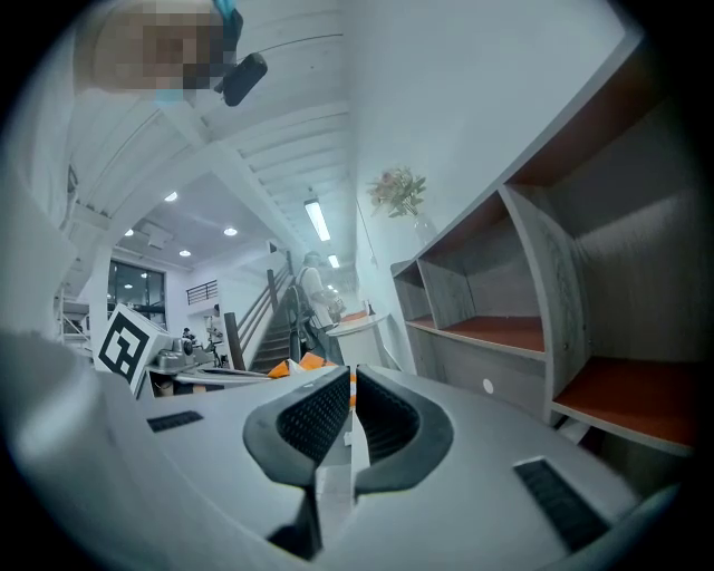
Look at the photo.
Question: depth check: point (x=408, y=264) vs point (x=476, y=171), which is farther
Answer: point (x=408, y=264)

Question: depth check: point (x=461, y=228) vs point (x=266, y=296), which is farther
Answer: point (x=266, y=296)

Question: depth check: point (x=267, y=299) vs point (x=320, y=146), which is farther
Answer: point (x=267, y=299)

Question: What's the distance from my viewpoint to point (x=489, y=394) (centimetres)? Digits only.
Answer: 38.2

